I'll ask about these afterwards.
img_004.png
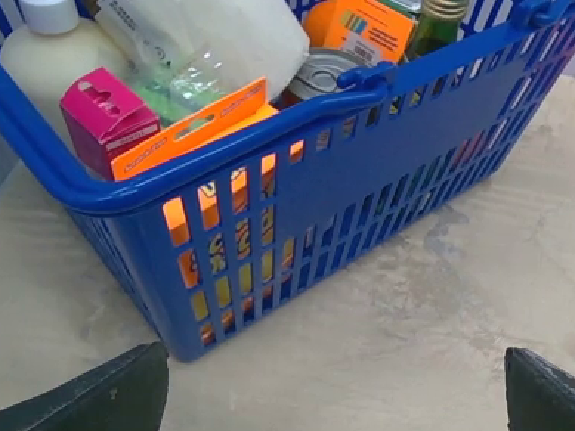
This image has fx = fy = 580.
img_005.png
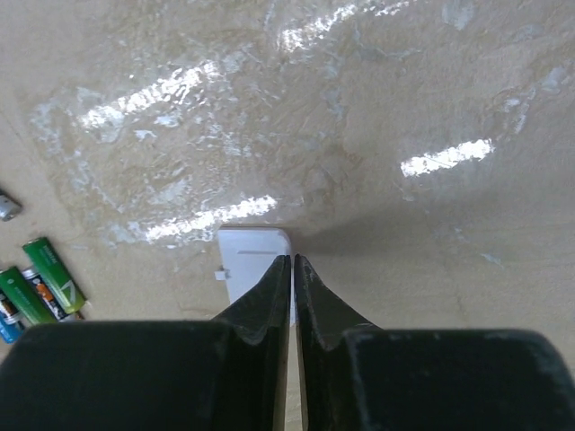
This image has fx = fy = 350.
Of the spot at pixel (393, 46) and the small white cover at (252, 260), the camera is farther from the small white cover at (252, 260).
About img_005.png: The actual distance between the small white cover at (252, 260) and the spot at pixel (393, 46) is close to 10.5 centimeters.
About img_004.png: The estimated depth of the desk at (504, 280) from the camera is 43.7 centimeters.
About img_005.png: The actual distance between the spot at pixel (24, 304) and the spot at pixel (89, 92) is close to 12.8 centimeters.
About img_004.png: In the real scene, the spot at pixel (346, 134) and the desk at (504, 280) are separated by 21.9 centimeters, point to point.
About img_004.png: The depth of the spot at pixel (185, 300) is 31.3 centimeters.
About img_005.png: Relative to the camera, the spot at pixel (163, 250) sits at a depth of 17.2 centimeters.
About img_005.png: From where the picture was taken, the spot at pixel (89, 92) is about 14.5 centimeters away.
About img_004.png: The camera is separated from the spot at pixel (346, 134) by 29.7 centimeters.
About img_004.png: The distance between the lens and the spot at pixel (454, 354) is 39.3 centimeters.
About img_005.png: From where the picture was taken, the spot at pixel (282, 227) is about 15.6 centimeters away.
